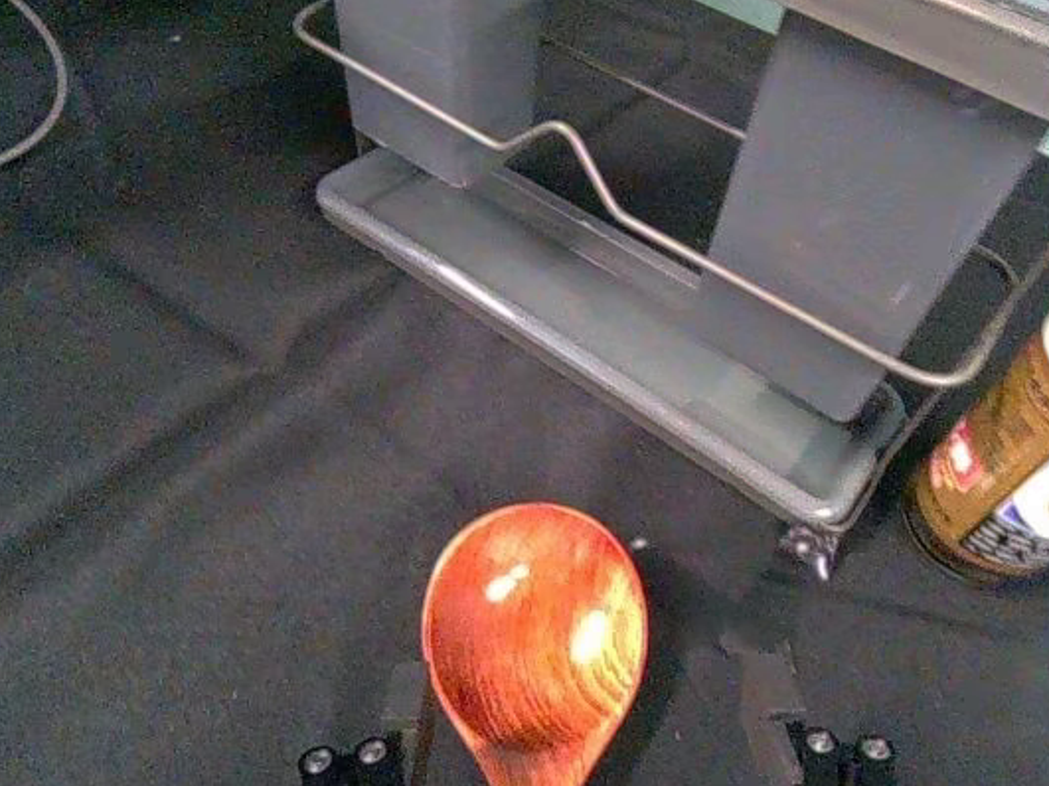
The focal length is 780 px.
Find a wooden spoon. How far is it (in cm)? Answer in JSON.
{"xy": [534, 607], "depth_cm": 22.2}
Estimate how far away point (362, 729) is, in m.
0.215
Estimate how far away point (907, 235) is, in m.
0.179
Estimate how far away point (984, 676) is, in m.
0.235
